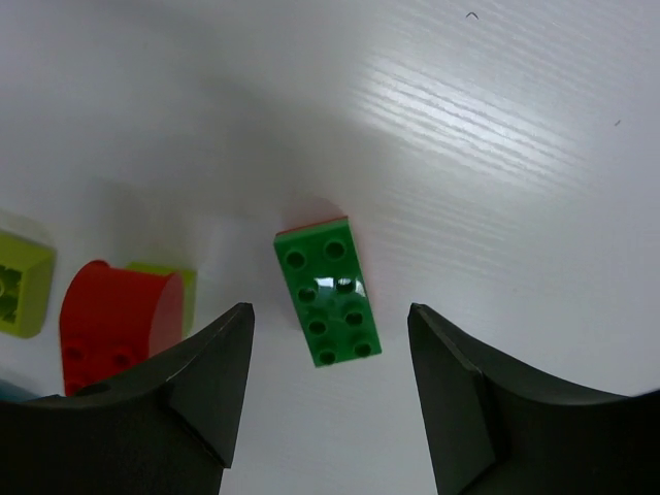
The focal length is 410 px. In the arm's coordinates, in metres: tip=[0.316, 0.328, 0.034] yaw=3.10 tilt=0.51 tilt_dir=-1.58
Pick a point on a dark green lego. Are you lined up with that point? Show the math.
Dark green lego: at (326, 289)
Spot straight below the gripper: (331, 289)
Error right in the image ≈ -0.002 m
Error up in the image ≈ 0.000 m
Image right, in the arm's axes = (cos(yaw), sin(yaw)) = (cos(3.10), sin(3.10)) = (-0.999, 0.042)
Image up, in the arm's axes = (-sin(yaw), cos(yaw)) = (-0.042, -0.999)
Move = error right * image right + error up * image up = -0.002 * (-0.999, 0.042) + 0.000 * (-0.042, -0.999) = (0.002, 0.000) m
Goal = tip + move = (0.316, 0.328) + (0.002, 0.000) = (0.318, 0.328) m
Distance to move = sqrt(0.002^2 + 0.000^2) = 0.002 m
Lined up (within 0.02 m)? 0.002 < 0.02, so yes
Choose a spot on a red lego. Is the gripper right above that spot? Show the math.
Red lego: at (119, 319)
Spot straight below the gripper: (331, 289)
Error right in the image ≈ -0.074 m
Error up in the image ≈ 0.000 m
Image right, in the arm's axes = (cos(yaw), sin(yaw)) = (cos(3.10), sin(3.10)) = (-0.999, 0.042)
Image up, in the arm's axes = (-sin(yaw), cos(yaw)) = (-0.042, -0.999)
Move = error right * image right + error up * image up = -0.074 * (-0.999, 0.042) + 0.000 * (-0.042, -0.999) = (0.074, -0.003) m
Goal = tip + move = (0.316, 0.328) + (0.074, -0.003) = (0.390, 0.325) m
Distance to move = sqrt(0.074^2 + (-0.003)^2) = 0.074 m
Lined up (within 0.02 m)? 0.074 >= 0.02, so no
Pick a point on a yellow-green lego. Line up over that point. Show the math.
Yellow-green lego: at (21, 284)
Spot straight below the gripper: (331, 289)
Error right in the image ≈ -0.133 m
Error up in the image ≈ -0.001 m
Image right, in the arm's axes = (cos(yaw), sin(yaw)) = (cos(3.10), sin(3.10)) = (-0.999, 0.042)
Image up, in the arm's axes = (-sin(yaw), cos(yaw)) = (-0.042, -0.999)
Move = error right * image right + error up * image up = -0.133 * (-0.999, 0.042) + (-0.001) * (-0.042, -0.999) = (0.133, -0.005) m
Goal = tip + move = (0.316, 0.328) + (0.133, -0.005) = (0.449, 0.323) m
Distance to move = sqrt(0.133^2 + (-0.005)^2) = 0.133 m
Lined up before moving (within 0.02 m)? 0.133 >= 0.02, so no
